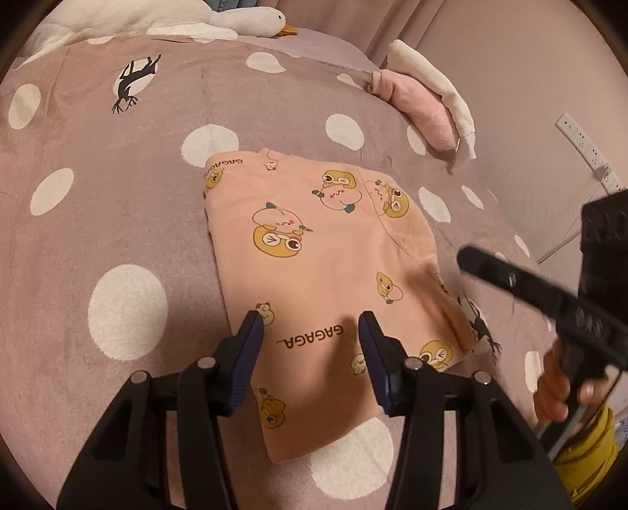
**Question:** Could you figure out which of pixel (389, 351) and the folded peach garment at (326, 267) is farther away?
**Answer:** folded peach garment at (326, 267)

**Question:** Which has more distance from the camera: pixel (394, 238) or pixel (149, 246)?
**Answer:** pixel (394, 238)

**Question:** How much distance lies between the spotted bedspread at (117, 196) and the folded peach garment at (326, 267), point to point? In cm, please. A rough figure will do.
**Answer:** 20

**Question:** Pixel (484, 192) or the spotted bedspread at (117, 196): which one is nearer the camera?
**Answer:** spotted bedspread at (117, 196)

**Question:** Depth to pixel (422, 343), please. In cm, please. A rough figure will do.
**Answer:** 16

